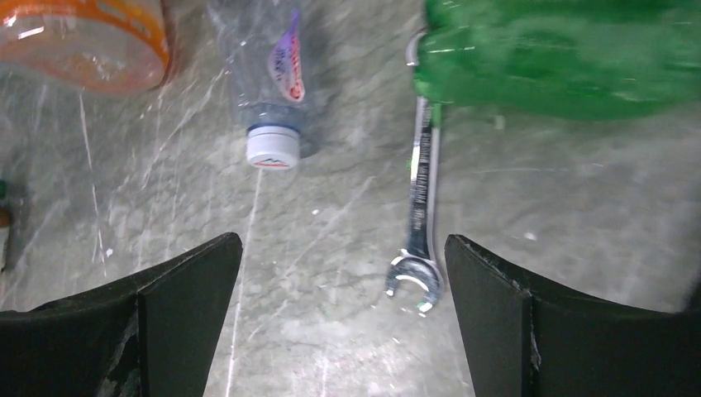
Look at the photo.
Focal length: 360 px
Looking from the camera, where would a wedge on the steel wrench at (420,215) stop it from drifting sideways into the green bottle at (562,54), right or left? right
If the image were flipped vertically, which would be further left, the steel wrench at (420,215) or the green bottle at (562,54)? the steel wrench
